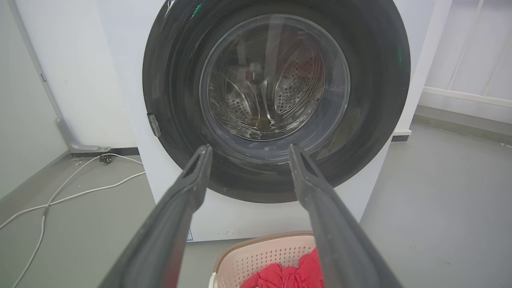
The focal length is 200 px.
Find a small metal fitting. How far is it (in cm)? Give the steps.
Location: (153, 125)
Edges: (150, 113), (159, 137)
Size in the image = sqrt((159 - 150)^2 + (137 - 113)^2) = 26 px
Actual size: about 4.9 cm
Distance = focal length * actual size / size in the image = 200 * 4.9 / 26 = 37.7 cm
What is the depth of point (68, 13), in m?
0.776
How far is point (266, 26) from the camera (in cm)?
35.3
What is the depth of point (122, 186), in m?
0.904
